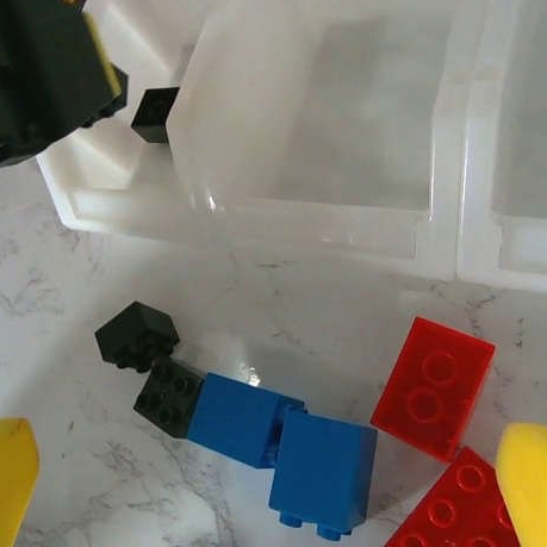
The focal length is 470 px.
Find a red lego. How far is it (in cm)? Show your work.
Position in the image: (424, 406)
Endpoints: (410, 443), (455, 331)
Apparent size = sqrt((455 - 410)**2 + (443 - 331)**2) = 121 px
Actual size ~ 4.7 cm
Distance from the camera = focal length * actual size / apparent size = 470 * 4.7 / 121 = 18.3 cm
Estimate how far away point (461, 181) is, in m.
0.165
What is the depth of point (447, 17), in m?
0.264
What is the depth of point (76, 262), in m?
0.333
